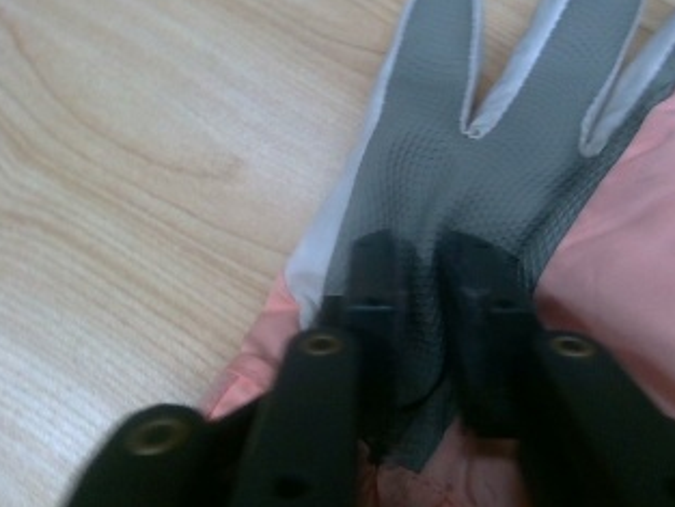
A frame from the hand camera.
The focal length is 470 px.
Distance from camera to the spot at pixel (136, 177): does it exceed 22 centimeters? Reply YES or NO.
NO
how much further is the spot at pixel (497, 55) than the spot at pixel (124, 402) from the cam
Measure in centimeters.
2.1 centimeters.
Which of the spot at pixel (246, 253) and the spot at pixel (57, 33) is at the front, depth-wise?
The nearer one is the spot at pixel (246, 253).
From this vantage point, how far off is the spot at pixel (290, 240), in centimeters?
Roughly 12.8 centimeters.
Could you estimate how far the spot at pixel (195, 154) is from the camera, in centimeters?
Around 13.7 centimeters.
